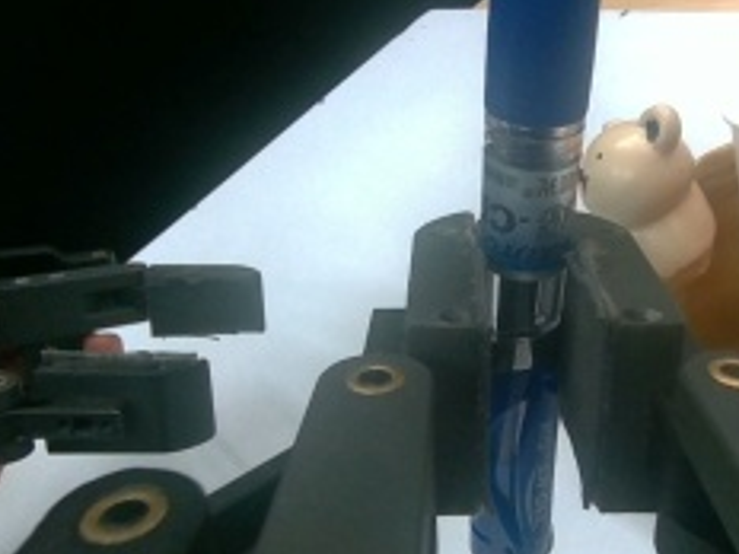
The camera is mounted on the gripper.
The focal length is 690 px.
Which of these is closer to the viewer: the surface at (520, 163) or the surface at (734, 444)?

the surface at (734, 444)

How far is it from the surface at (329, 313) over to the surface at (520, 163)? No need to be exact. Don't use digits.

two hundred sixty millimetres

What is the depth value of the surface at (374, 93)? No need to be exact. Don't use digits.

five hundred millimetres

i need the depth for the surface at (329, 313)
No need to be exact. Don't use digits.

three hundred thirty-seven millimetres

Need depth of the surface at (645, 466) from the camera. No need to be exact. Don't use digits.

seventy-eight millimetres

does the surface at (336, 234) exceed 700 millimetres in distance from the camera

no

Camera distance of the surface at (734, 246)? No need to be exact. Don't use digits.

one hundred seventy millimetres

